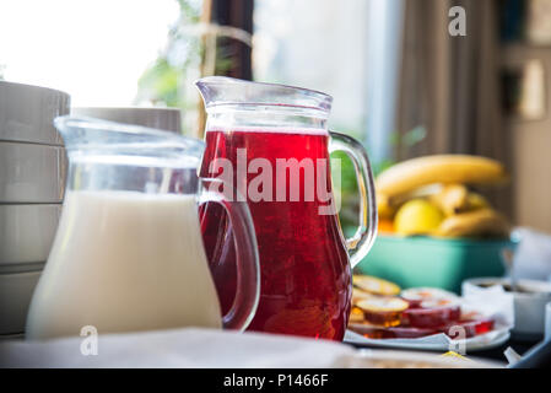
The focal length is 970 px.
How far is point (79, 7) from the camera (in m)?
1.562
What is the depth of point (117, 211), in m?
0.706
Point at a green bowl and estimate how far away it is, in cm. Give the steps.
Location: (435, 260)
Edges: (356, 267), (514, 247)
Size in pixels = sqrt((514 - 356)**2 + (267 - 247)**2) = 159 px
Physical size ~ 22.1 cm
Distance = focal length * physical size / size in pixels = 970 * 22.1 / 159 = 134.8 cm
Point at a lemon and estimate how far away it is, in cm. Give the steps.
Location: (417, 217)
Edges: (394, 221), (442, 213)
Size in pixels = sqrt((442 - 394)**2 + (221 - 213)**2) = 49 px
Physical size ~ 7.2 cm
Distance = focal length * physical size / size in pixels = 970 * 7.2 / 49 = 142.5 cm
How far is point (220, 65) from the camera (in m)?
1.273
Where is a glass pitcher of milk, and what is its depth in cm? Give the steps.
Location: (136, 237)
Edges: (117, 124), (151, 328)
Size in pixels = sqrt((151 - 117)**2 + (328 - 124)**2) = 207 px
Physical size ~ 15.0 cm
Distance = focal length * physical size / size in pixels = 970 * 15.0 / 207 = 70.3 cm
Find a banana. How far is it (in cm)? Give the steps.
Location: (439, 173)
Edges: (376, 179), (502, 167)
Size in pixels = sqrt((502 - 376)**2 + (179 - 167)**2) = 127 px
Physical size ~ 21.5 cm
Distance = focal length * physical size / size in pixels = 970 * 21.5 / 127 = 164.2 cm
